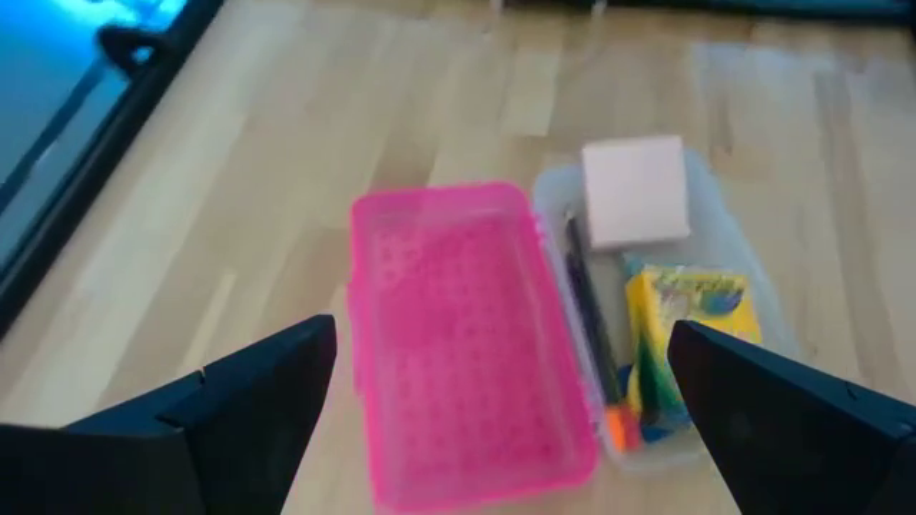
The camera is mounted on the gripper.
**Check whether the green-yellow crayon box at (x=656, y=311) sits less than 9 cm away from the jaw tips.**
no

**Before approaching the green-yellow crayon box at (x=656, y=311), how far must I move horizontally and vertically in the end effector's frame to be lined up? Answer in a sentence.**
It's 11.1 cm to the right and 7.2 cm down in the gripper's frame.

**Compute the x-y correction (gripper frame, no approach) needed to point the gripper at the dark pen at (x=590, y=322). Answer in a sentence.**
The sideways and vertical offset from the gripper's axis to the dark pen at (x=590, y=322) is 7.6 cm to the right and 9.0 cm down.

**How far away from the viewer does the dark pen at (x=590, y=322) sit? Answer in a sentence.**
It's 31.4 cm away.

